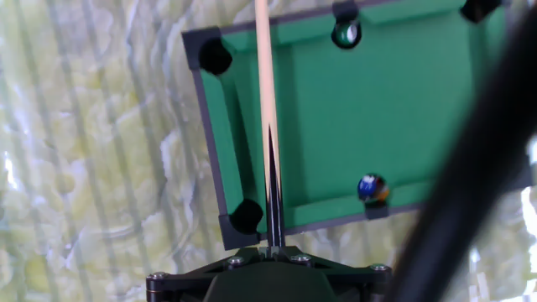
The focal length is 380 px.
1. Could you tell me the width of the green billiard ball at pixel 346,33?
25 millimeters
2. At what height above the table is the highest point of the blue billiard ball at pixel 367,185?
56 millimeters
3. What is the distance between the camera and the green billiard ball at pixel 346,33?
421 millimeters
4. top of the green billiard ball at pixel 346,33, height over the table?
62 millimeters
